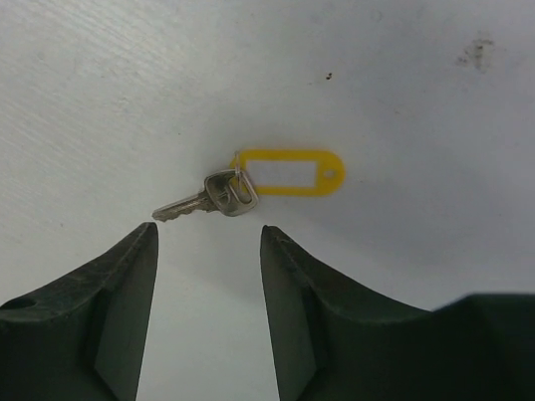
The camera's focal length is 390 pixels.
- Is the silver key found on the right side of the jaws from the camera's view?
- Yep.
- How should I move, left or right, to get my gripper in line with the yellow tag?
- Right.
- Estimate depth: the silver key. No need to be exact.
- 18 cm.
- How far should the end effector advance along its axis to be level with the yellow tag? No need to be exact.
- 3 cm.
